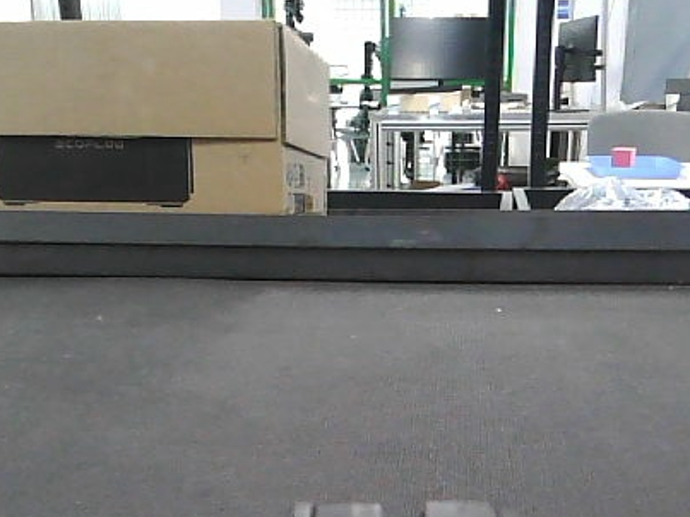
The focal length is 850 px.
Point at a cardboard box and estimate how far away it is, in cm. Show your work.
Pixel: (112, 115)
Endpoints: (110, 23), (110, 209)
Size in the image = 209 - 23 = 186 px
Physical size ≈ 20.9 cm
Depth = focal length · physical size / size in the image = 850 · 20.9 / 186 = 95.5 cm
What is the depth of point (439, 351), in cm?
73.5
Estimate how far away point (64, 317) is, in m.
0.849
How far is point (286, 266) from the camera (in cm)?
98.2
